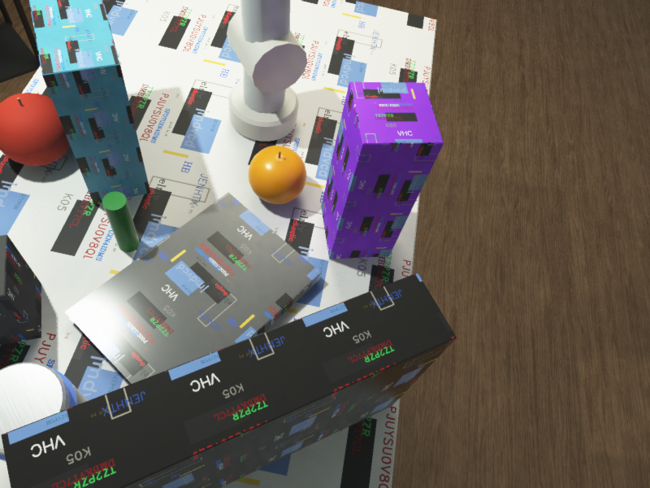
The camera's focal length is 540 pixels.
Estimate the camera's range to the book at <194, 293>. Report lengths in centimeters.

56.3 centimetres.

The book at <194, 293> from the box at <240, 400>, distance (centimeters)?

24.2 centimetres.

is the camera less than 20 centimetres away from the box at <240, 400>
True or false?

False.

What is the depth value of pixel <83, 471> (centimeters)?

30.8 centimetres.

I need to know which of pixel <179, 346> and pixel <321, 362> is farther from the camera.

Pixel <179, 346>.

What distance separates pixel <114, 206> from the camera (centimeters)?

52.8 centimetres.

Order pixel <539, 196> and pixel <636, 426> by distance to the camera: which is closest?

Pixel <636, 426>.

